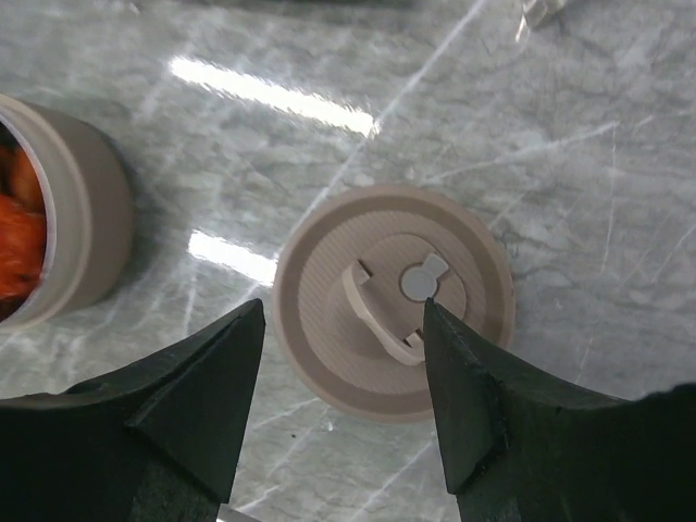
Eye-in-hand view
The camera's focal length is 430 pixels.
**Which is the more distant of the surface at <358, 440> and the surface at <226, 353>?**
the surface at <358, 440>

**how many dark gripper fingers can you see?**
Two

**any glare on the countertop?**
Yes, bright streaks of reflected light

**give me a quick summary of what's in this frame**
A round brownish lid with a raised handle sits on a grey marbled surface between two dark gripper fingers, with a similar-coloured container of reddish-orange contents at the left edge.

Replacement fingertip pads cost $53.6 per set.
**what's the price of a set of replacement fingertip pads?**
$53.6 per set

